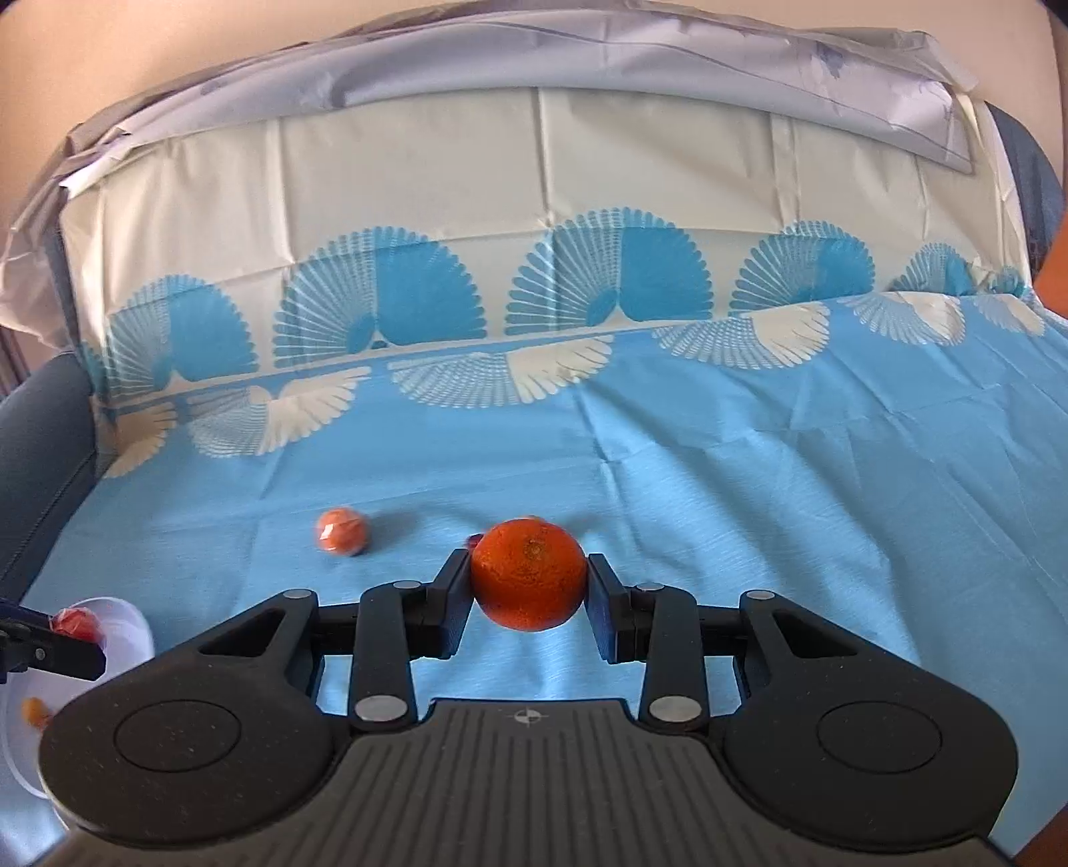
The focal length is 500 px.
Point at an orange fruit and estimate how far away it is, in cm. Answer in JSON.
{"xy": [528, 567], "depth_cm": 12.0}
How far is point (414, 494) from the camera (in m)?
0.402
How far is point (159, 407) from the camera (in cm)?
55.0
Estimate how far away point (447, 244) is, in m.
0.541
